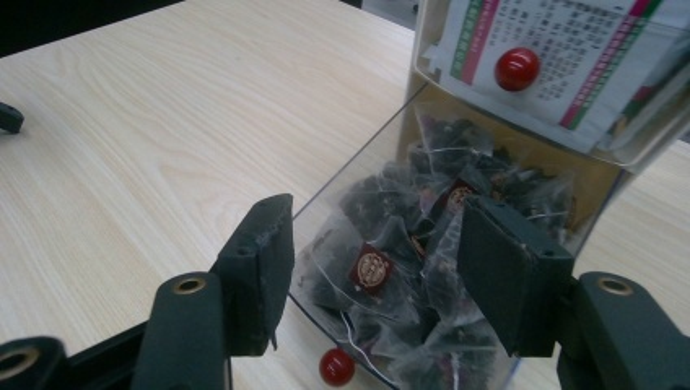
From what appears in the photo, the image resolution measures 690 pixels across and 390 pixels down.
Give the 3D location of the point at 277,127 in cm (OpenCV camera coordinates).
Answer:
(-6.1, -6.4, 32.8)

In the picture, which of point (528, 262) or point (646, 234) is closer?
point (528, 262)

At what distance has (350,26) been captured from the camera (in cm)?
45.4

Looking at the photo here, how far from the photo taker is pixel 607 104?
0.142m

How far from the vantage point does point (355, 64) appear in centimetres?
39.8

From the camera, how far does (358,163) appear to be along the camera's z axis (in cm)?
20.5

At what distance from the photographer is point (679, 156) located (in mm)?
317

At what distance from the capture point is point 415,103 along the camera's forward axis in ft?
0.720

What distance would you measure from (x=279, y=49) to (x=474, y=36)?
30.6cm

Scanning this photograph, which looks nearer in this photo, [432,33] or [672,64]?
[672,64]

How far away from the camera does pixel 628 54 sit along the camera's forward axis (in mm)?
128

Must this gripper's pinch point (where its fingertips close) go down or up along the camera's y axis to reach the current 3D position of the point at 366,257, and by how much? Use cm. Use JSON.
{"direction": "down", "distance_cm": 2.2}

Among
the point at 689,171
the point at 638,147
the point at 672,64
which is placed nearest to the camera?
the point at 672,64

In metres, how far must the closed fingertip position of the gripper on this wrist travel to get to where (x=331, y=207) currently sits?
0.092

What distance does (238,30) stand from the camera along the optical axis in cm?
44.3

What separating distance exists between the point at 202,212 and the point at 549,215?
23.1 cm

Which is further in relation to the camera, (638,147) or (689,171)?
(689,171)

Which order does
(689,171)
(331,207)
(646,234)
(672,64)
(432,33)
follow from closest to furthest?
(672,64) → (432,33) → (331,207) → (646,234) → (689,171)

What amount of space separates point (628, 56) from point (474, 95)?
0.204ft

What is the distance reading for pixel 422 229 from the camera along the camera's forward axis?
19.7cm

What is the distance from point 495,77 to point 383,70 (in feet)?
0.847

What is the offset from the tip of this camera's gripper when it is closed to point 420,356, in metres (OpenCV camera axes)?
(0.025, 0.062, 0.041)

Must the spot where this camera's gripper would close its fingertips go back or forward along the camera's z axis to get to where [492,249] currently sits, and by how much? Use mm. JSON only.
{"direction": "back", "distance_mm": 28}

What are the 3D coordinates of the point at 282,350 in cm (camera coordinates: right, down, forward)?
(-3.5, 8.9, 20.4)

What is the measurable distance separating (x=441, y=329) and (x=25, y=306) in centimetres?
25.1

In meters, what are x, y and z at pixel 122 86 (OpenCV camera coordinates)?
(-0.230, -0.114, 0.365)

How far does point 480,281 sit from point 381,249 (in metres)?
0.120
